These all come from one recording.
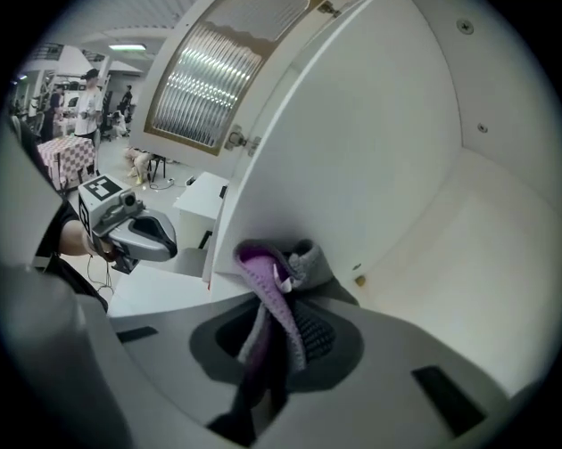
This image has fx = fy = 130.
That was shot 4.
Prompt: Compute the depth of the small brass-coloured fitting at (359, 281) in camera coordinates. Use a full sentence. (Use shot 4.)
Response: In camera coordinates, the small brass-coloured fitting at (359, 281) has a depth of 21.4 cm.

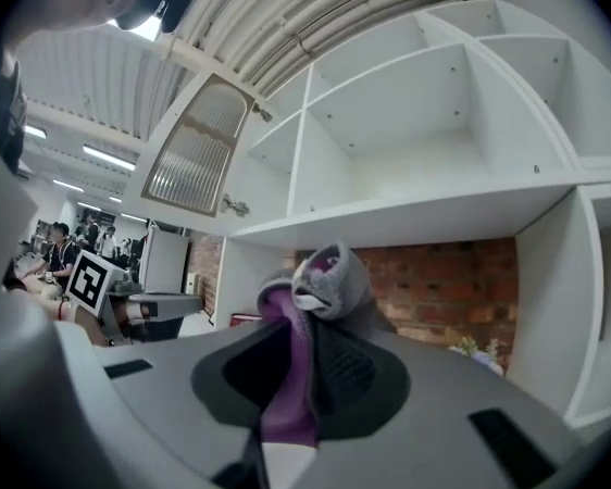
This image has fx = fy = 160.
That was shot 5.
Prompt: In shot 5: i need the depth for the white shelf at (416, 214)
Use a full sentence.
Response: Looking through the camera, the white shelf at (416, 214) is about 18.7 cm away.

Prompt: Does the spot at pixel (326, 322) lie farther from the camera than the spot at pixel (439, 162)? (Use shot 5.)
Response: nope

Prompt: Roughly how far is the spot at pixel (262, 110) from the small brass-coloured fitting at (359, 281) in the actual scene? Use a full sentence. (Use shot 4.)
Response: As the crow flies, the spot at pixel (262, 110) to the small brass-coloured fitting at (359, 281) is 40.5 cm.

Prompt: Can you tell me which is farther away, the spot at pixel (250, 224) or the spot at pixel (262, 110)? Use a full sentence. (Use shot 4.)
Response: For the spot at pixel (250, 224) versus the spot at pixel (262, 110), the deeper object is the spot at pixel (262, 110).

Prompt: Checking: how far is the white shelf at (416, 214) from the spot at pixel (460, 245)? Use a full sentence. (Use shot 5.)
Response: The distance separating the white shelf at (416, 214) and the spot at pixel (460, 245) is roughly 28.5 cm.

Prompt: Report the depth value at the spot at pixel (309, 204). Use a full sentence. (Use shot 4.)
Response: The spot at pixel (309, 204) appears at a camera distance of 8.6 cm.

